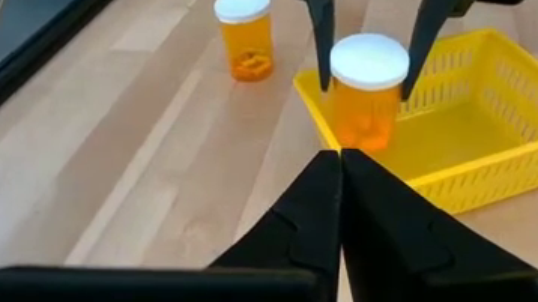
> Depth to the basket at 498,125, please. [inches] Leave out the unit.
13.3
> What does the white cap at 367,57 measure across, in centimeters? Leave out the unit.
4.3
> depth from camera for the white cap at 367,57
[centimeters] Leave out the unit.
27.6
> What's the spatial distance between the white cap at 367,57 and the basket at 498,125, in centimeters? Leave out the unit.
12.6
